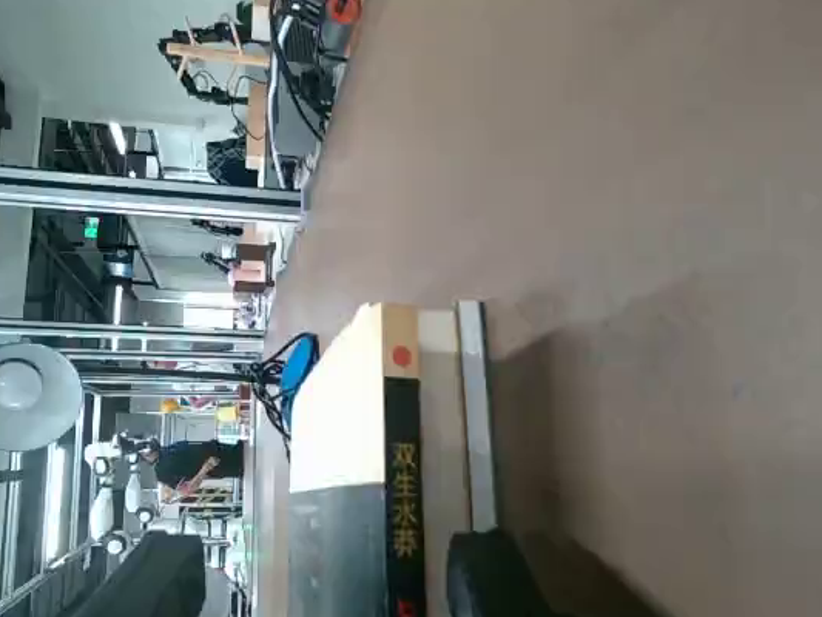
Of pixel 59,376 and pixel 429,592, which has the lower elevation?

Pixel 429,592.

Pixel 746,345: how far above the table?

Around 0.0 centimetres.

